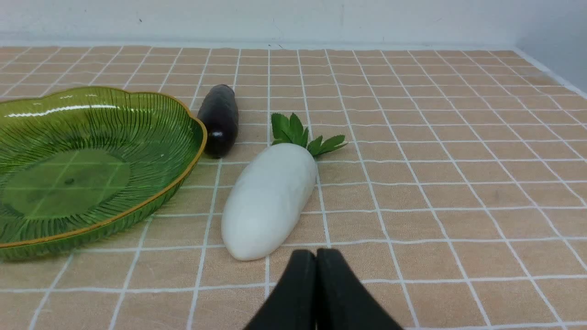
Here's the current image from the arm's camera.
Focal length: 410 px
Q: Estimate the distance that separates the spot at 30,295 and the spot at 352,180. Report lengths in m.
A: 0.259 metres.
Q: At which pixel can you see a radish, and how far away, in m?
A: 268,199, 0.295 metres
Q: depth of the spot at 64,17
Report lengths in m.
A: 0.639 metres.
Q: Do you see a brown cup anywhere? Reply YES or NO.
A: NO.
